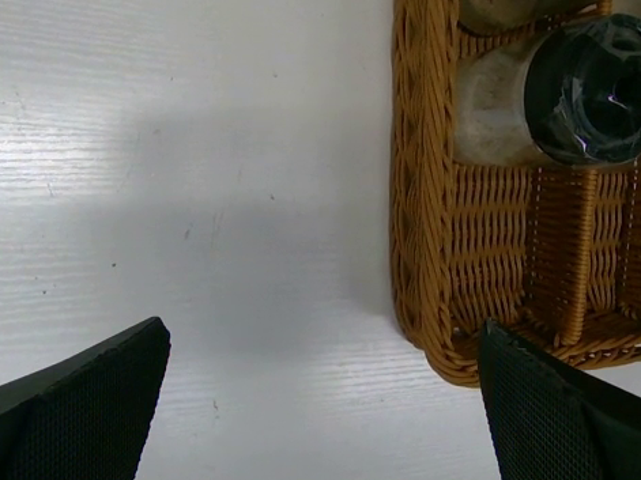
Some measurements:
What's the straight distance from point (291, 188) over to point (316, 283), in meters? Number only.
0.058
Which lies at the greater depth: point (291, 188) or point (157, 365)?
point (291, 188)
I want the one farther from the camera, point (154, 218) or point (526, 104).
point (154, 218)
